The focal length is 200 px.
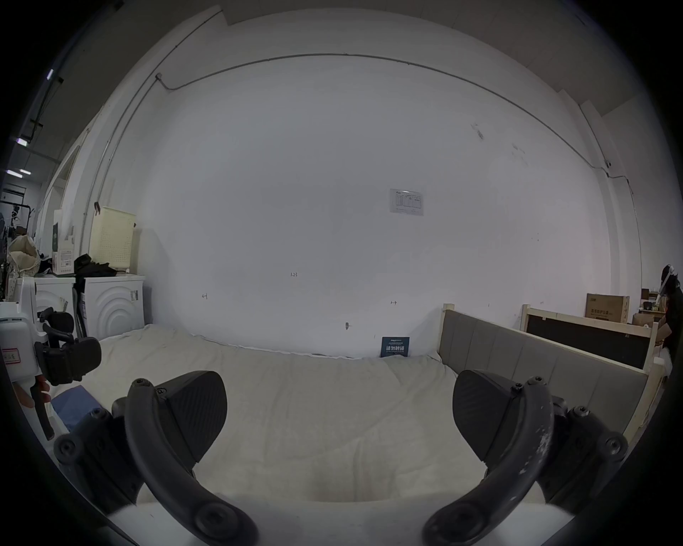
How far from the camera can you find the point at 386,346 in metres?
1.184

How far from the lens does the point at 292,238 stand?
1.194m

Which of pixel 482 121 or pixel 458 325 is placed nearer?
pixel 458 325

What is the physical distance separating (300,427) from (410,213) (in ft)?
4.073

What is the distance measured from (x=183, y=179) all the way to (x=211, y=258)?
779 millimetres

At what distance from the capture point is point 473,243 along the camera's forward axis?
1.201 meters

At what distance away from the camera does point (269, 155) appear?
3.927 feet

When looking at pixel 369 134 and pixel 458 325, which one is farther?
pixel 369 134

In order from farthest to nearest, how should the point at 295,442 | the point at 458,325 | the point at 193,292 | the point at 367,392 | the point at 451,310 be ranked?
the point at 193,292, the point at 451,310, the point at 458,325, the point at 367,392, the point at 295,442

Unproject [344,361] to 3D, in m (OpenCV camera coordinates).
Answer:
(0.017, 0.486, 1.049)

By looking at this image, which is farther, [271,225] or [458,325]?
[271,225]

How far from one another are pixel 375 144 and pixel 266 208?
0.855m

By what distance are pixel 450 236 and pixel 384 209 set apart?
18.90 inches

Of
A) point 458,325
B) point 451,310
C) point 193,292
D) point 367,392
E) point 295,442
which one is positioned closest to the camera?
point 295,442

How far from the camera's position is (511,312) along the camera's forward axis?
1.190 metres

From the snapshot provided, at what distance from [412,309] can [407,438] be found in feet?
2.738

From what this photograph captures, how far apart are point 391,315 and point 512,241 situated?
1.143 metres

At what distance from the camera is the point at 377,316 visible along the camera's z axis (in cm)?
119.0

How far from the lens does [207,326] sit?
117.8 centimetres

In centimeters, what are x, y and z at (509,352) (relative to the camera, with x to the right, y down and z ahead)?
(59.3, 27.8, 51.8)

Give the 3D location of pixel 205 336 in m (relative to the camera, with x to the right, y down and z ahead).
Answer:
(-0.904, 0.421, 1.107)

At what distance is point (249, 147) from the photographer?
3.926 ft

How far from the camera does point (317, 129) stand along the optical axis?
47.23 inches
